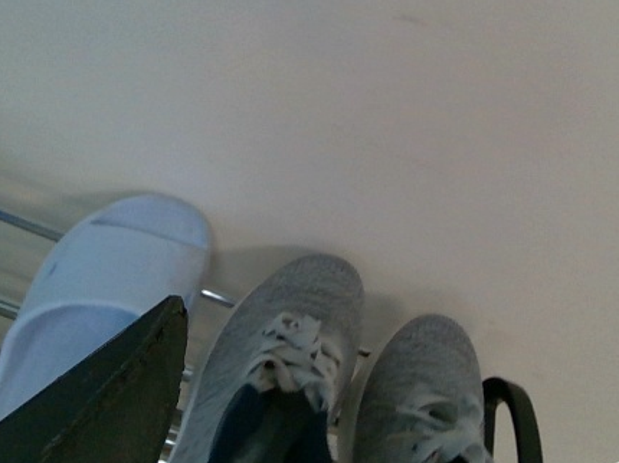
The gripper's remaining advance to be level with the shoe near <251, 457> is 10.2 centimeters.
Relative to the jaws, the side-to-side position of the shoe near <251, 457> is 7.1 centimeters to the left.
